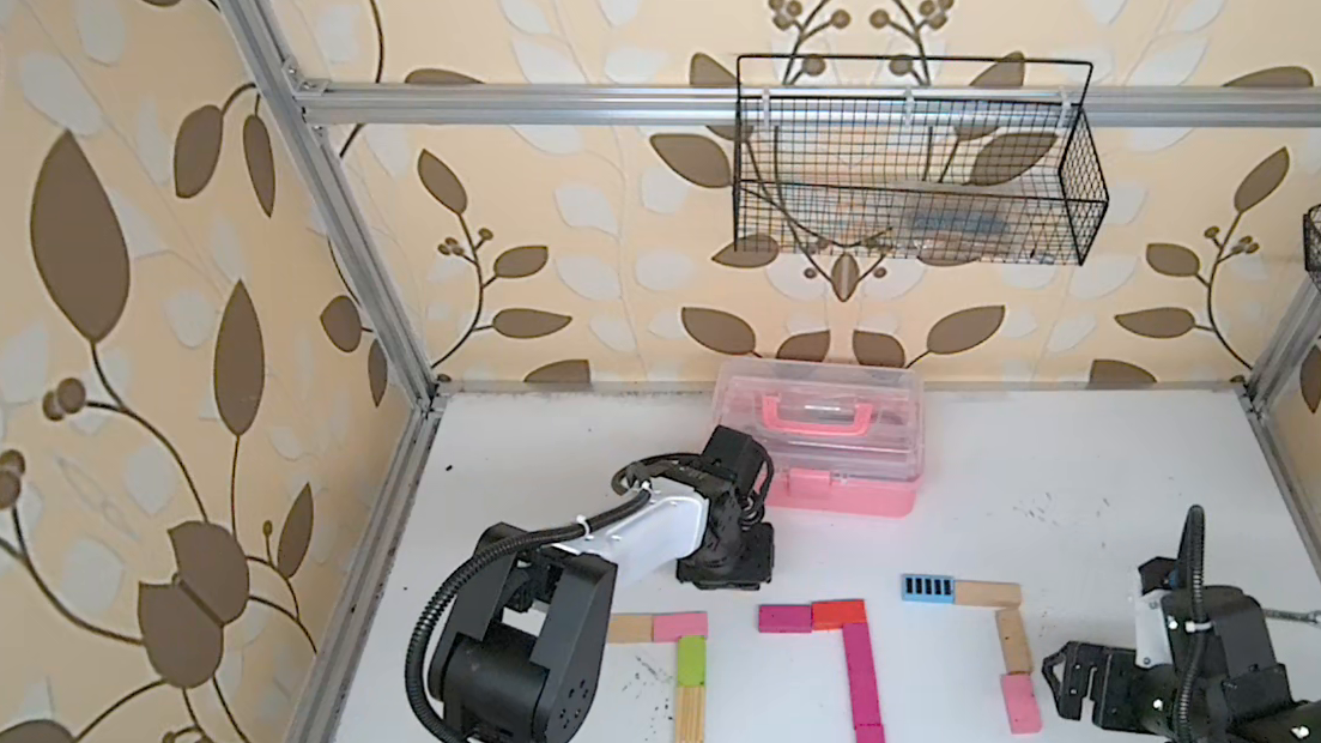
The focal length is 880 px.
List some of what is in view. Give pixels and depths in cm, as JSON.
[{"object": "magenta block", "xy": [864, 700], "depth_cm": 92.9}, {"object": "wooden block horizontal", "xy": [1004, 593], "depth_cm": 101.5}, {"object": "wooden dotted block", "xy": [1017, 639], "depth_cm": 98.1}, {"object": "red block", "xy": [825, 614], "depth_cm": 99.1}, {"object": "magenta block", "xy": [860, 657], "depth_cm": 97.1}]
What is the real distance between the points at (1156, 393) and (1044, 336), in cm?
19.4
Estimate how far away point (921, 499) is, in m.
1.107
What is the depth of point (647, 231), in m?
1.053
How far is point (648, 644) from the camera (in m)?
0.974
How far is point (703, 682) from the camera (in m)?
0.948
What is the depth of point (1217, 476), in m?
1.137
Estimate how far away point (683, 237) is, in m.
1.055
